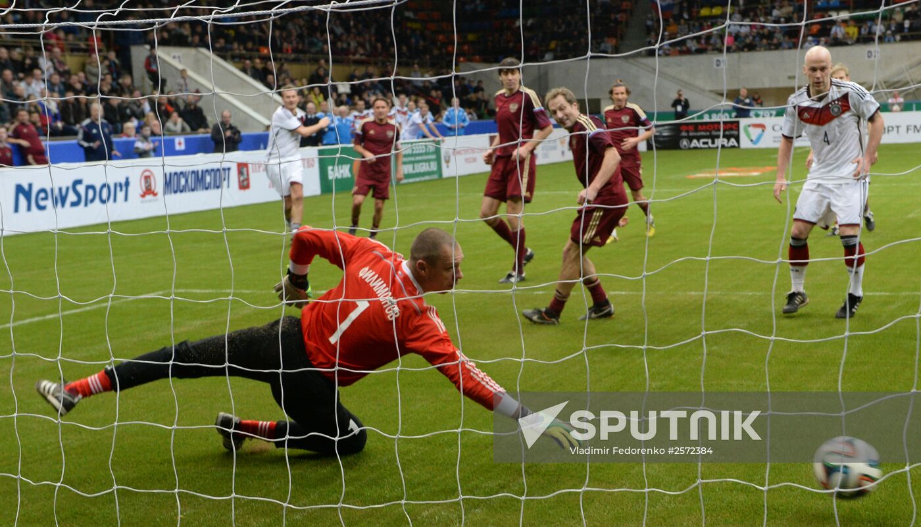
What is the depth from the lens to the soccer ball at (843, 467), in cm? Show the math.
Edge pixels: (812, 468), (880, 468)
Physical size parallel to the image plane ≈ 27.2 cm
Apparent size = 880 - 812 = 68 px
Focal length ≈ 920 px
Distance from the camera = focal length × physical size / apparent size = 920 × 27.2 / 68 = 368.0 cm
